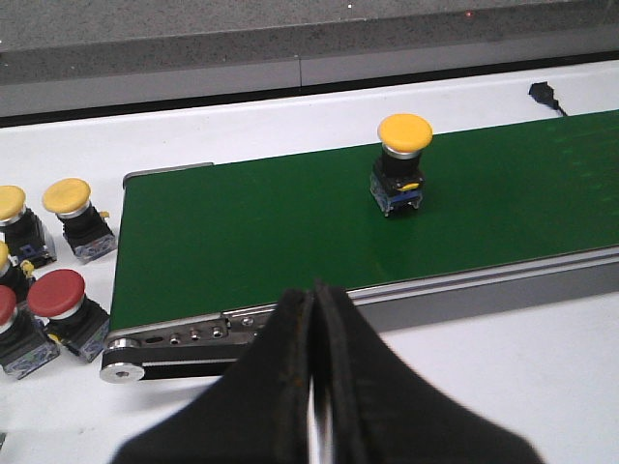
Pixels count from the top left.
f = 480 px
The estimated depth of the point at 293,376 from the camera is 74 mm.
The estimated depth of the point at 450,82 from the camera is 624 mm.
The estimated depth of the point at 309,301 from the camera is 104 mm.
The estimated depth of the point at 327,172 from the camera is 420 mm.
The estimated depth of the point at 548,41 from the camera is 614 mm.
